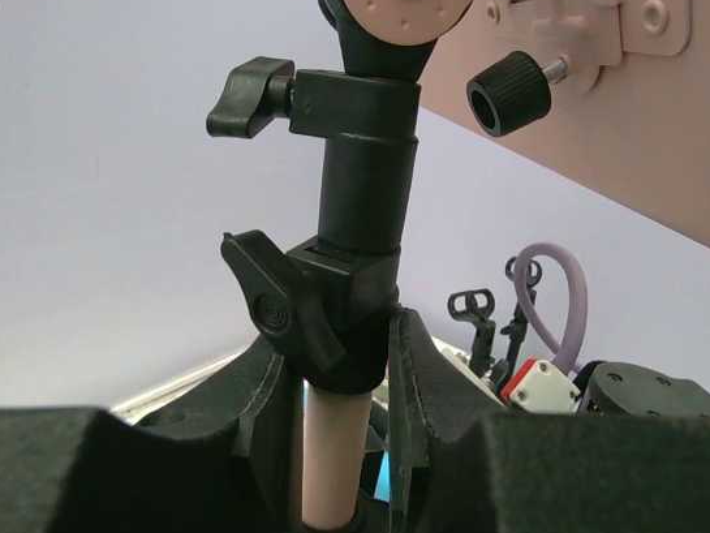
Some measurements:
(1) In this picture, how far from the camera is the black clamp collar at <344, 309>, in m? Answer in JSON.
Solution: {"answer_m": 0.117}
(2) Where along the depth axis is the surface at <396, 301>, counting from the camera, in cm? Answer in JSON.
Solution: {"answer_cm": 13.4}
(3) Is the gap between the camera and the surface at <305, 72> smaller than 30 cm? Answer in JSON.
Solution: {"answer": true}
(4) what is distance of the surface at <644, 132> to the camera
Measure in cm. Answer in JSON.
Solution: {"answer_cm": 11.7}
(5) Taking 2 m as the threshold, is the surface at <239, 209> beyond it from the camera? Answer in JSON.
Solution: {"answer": false}
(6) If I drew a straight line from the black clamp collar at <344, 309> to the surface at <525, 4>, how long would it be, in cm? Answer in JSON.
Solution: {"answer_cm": 8.9}
